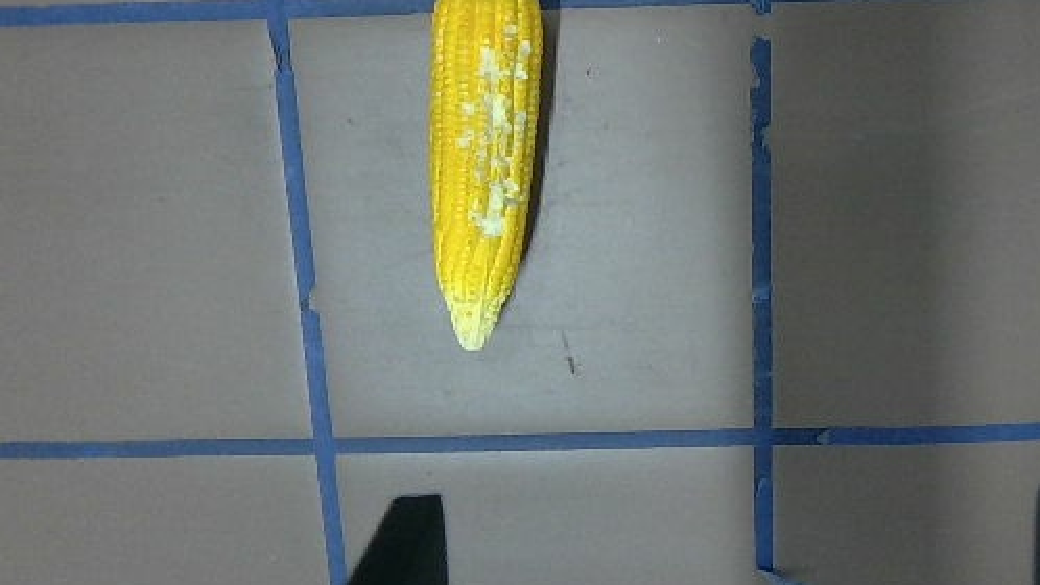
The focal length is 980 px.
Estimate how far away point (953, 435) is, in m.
0.518
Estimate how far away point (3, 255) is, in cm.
50.3
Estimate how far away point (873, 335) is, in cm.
50.7
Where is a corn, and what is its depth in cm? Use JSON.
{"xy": [487, 21], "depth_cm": 43.1}
